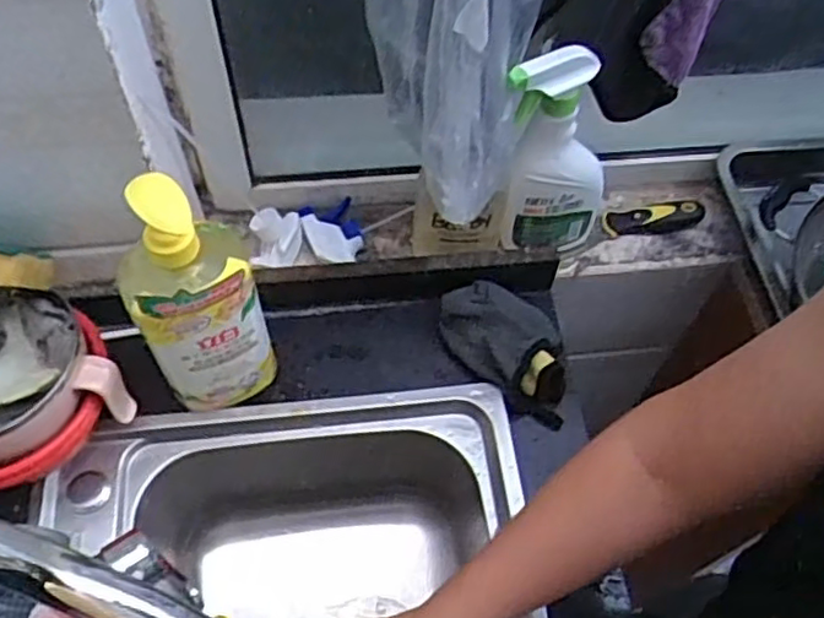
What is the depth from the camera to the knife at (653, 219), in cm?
83.4
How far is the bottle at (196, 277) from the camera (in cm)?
60.9
